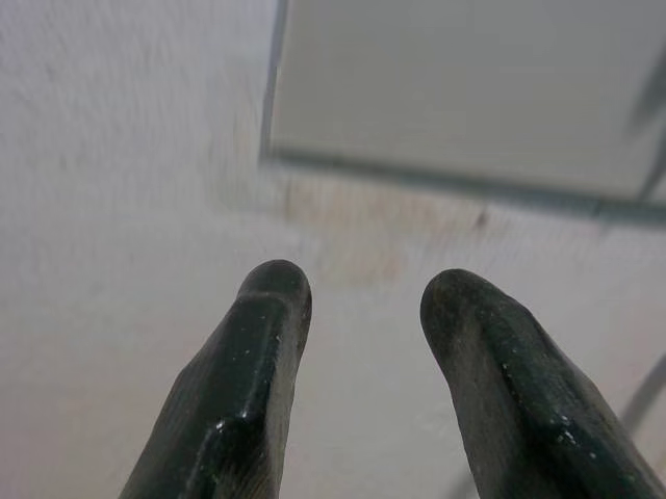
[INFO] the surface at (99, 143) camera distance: 14.8 cm
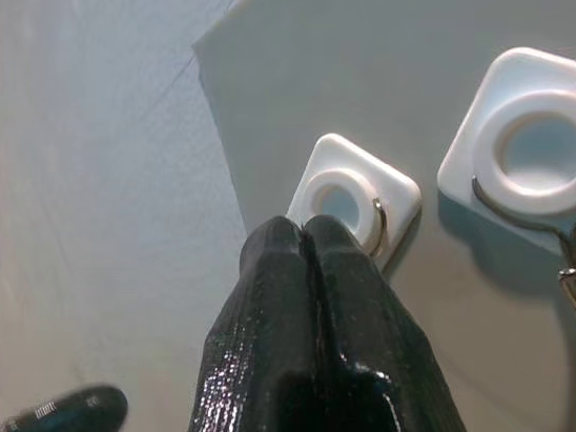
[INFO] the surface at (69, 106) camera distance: 27.0 cm
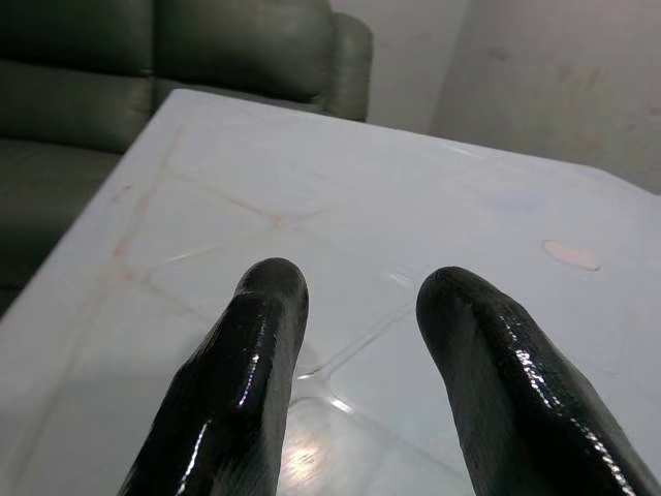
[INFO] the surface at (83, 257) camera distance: 21.9 cm
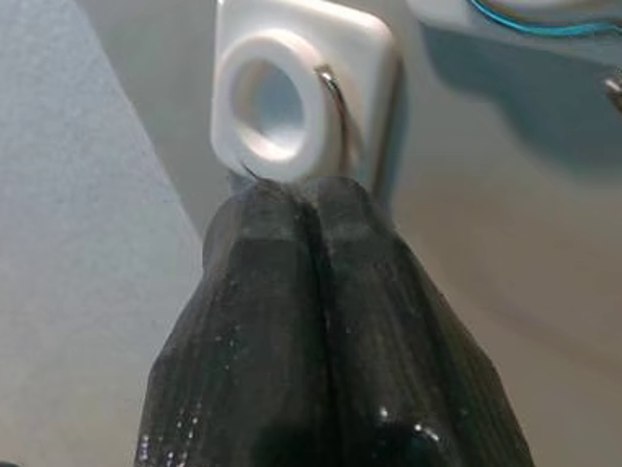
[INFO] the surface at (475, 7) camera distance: 9.2 cm
